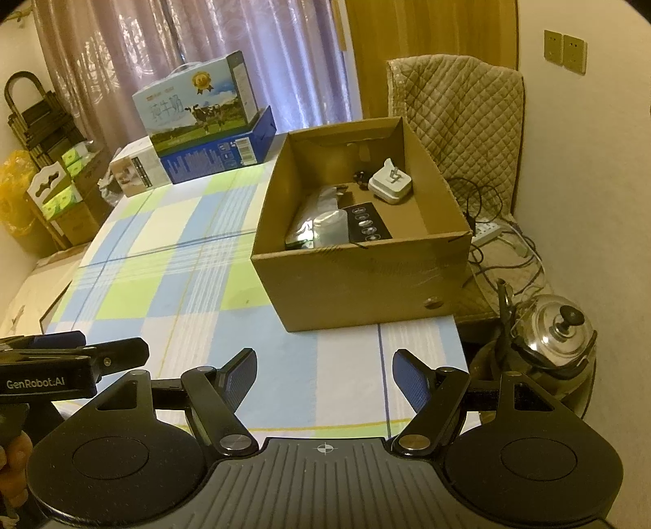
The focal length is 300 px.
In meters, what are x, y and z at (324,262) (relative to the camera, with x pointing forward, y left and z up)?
(0.290, -0.002, 0.019)

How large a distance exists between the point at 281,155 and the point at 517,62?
81.8 cm

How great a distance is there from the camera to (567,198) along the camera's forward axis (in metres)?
0.588

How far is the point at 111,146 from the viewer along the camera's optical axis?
1.575 m

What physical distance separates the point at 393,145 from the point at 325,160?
134 millimetres

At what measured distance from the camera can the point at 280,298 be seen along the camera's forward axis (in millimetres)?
334

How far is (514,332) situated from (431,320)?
0.288 metres

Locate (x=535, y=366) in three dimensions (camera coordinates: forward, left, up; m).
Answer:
(0.423, -0.370, -0.148)

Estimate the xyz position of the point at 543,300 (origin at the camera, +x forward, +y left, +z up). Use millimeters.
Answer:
(511, -456, -39)

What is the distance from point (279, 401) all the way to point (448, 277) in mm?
230

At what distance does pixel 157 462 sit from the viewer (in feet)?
0.151

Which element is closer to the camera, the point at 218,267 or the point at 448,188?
the point at 448,188

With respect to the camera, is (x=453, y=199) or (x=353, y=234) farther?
(x=353, y=234)

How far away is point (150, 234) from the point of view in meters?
0.624

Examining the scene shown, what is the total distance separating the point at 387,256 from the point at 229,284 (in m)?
0.281

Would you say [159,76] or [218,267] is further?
[159,76]

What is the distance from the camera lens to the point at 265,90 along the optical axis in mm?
1443

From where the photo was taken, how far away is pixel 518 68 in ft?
2.012

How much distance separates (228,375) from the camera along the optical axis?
102 millimetres

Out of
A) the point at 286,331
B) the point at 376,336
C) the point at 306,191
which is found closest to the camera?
the point at 376,336

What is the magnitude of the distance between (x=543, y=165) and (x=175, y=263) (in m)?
0.976

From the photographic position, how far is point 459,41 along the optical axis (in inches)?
23.35

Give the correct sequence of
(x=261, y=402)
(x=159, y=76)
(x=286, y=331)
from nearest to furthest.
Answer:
(x=261, y=402), (x=286, y=331), (x=159, y=76)
